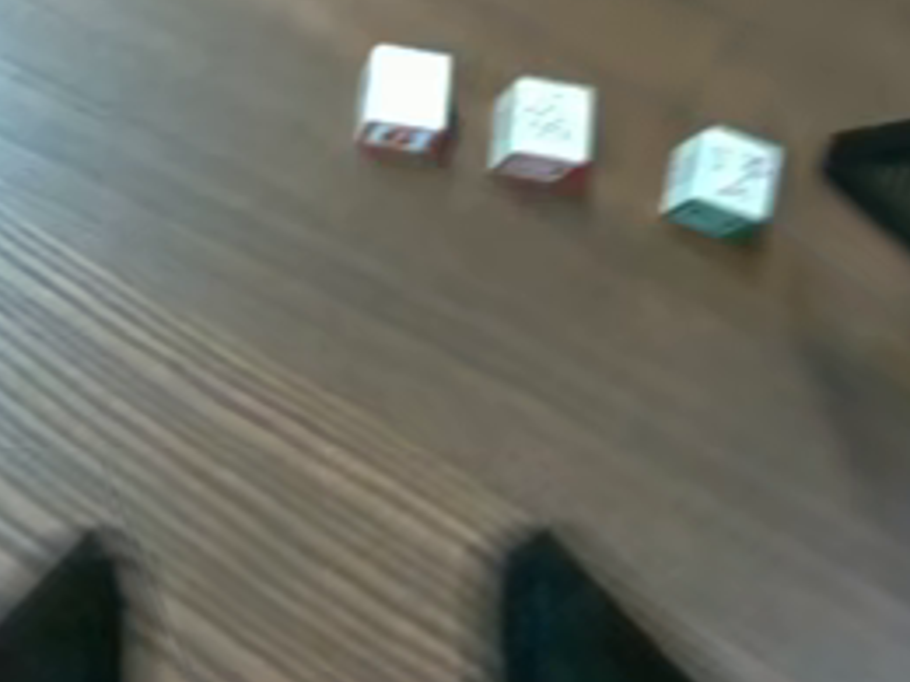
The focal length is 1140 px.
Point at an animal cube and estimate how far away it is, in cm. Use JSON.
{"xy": [726, 166], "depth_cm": 43.1}
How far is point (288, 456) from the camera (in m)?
0.408
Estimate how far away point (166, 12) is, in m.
0.448
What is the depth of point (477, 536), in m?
0.410
